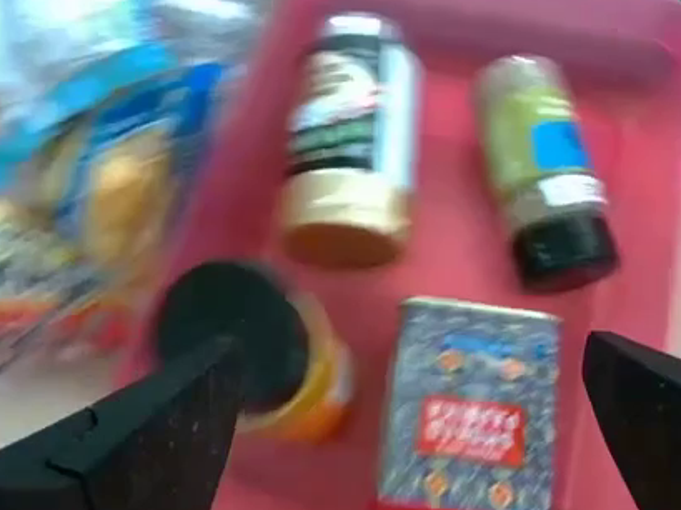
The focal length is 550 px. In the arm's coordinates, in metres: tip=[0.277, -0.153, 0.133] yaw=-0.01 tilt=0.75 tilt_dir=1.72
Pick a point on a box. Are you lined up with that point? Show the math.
Box: at (470, 412)
Where the gripper would land if it went straight down: (440, 424)
Gap right in the image ≈ 0.011 m
Gap up in the image ≈ 0.004 m
Image right, in the arm's axes = (cos(yaw), sin(yaw)) = (cos(-0.01), sin(-0.01)) = (1.000, -0.010)
Image up, in the arm's axes = (-sin(yaw), cos(yaw)) = (0.010, 1.000)
Move = gap right × image right + gap up × image up = 0.011 × (1.000, -0.010) + 0.004 × (0.010, 1.000) = (0.011, 0.004) m
Goal = tip + move = (0.277, -0.153) + (0.011, 0.004) = (0.288, -0.149) m
Length of the move = √(0.011² + 0.004²) = 0.012 m
Lined up (within 0.02 m)? 0.012 < 0.02, so yes
